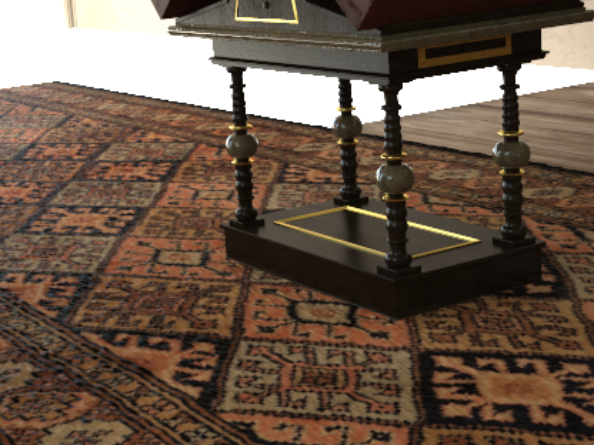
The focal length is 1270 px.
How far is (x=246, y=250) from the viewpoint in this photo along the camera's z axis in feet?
20.0

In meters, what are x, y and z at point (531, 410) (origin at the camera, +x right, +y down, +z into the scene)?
(0.76, 0.61, 4.26)

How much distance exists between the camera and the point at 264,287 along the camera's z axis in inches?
227

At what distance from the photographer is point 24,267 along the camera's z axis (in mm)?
6313

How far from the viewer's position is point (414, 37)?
4825 mm

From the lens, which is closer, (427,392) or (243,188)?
(427,392)

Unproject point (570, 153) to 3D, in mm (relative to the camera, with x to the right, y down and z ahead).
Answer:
(1761, -454, 8439)

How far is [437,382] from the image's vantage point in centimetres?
454

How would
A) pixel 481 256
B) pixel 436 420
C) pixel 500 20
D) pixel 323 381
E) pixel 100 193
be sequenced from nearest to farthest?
pixel 436 420 < pixel 323 381 < pixel 500 20 < pixel 481 256 < pixel 100 193

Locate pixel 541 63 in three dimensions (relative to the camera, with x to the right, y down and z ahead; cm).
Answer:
(238, -157, 1268)

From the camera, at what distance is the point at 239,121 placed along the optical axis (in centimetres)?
607

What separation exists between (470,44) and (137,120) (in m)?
5.93

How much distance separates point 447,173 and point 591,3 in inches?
189

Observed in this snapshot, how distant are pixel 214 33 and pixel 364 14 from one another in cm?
119

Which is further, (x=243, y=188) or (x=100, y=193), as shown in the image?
(x=100, y=193)

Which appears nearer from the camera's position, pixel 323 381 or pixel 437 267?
pixel 323 381

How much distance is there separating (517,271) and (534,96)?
5.53 meters

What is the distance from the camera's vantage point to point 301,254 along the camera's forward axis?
5.69m

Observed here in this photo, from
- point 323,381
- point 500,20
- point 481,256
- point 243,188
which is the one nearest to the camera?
point 323,381

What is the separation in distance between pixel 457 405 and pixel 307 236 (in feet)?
5.76

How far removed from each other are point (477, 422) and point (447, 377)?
42 centimetres

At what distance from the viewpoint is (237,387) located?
4.58 meters

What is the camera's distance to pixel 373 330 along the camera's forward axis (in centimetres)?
513
